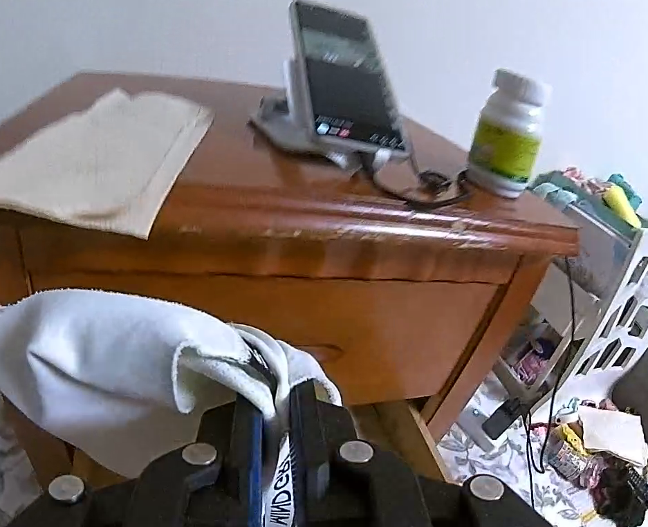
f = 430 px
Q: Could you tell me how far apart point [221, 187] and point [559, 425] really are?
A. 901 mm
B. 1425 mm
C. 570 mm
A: A
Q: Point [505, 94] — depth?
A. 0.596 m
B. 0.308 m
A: B
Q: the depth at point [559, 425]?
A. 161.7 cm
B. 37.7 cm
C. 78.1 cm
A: C
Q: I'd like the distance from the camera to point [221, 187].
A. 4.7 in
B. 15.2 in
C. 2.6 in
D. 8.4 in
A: D
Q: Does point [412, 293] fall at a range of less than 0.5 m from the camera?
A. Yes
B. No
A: A
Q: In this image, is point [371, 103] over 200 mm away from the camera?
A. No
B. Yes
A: B
